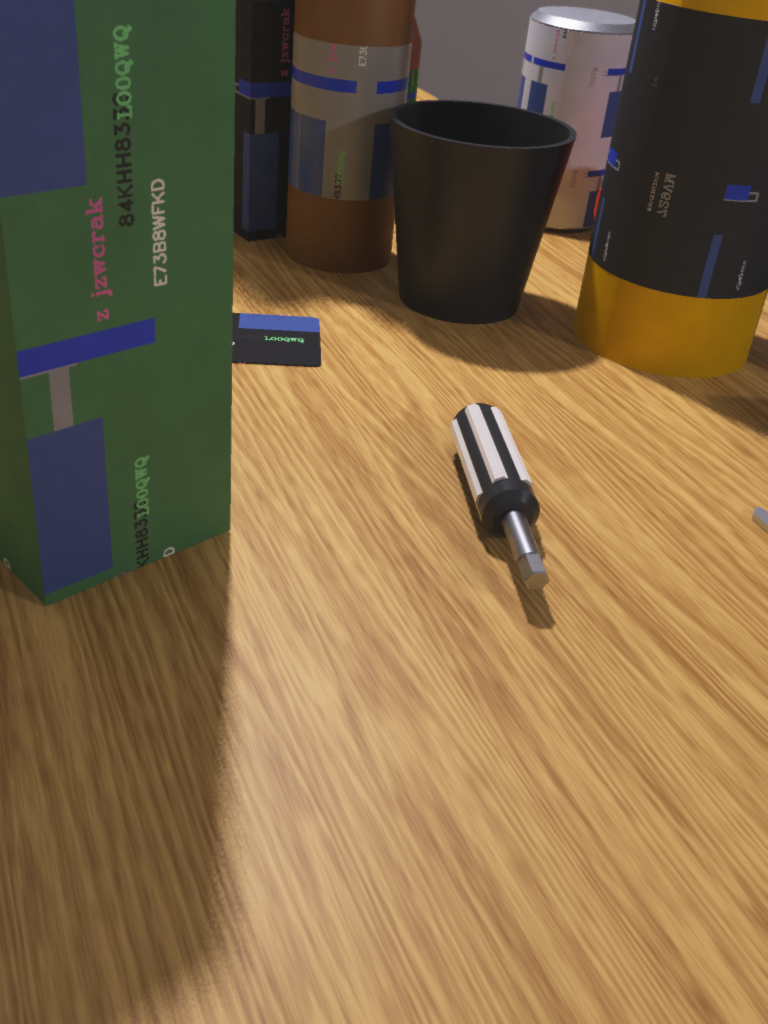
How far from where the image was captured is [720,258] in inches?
18.15

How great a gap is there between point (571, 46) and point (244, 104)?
0.631ft

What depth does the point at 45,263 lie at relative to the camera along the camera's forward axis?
261 mm

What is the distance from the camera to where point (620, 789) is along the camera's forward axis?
0.275 meters

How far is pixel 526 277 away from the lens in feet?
1.725

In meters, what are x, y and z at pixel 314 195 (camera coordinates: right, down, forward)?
(-0.037, -0.166, 0.546)

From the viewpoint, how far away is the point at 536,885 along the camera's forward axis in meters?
0.247

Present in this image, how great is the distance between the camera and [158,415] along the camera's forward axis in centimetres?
31.0

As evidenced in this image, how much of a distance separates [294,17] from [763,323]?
0.296m

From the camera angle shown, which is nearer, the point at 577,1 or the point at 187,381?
the point at 187,381

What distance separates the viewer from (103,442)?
0.300m

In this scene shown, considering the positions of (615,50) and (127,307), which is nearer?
(127,307)

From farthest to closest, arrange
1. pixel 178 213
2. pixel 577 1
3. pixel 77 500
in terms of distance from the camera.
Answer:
pixel 577 1 > pixel 77 500 > pixel 178 213

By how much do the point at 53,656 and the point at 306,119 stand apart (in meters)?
0.339

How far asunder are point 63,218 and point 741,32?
0.962 ft

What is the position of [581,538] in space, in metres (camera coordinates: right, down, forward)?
(0.071, 0.009, 0.372)

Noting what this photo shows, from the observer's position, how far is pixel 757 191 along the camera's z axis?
446mm
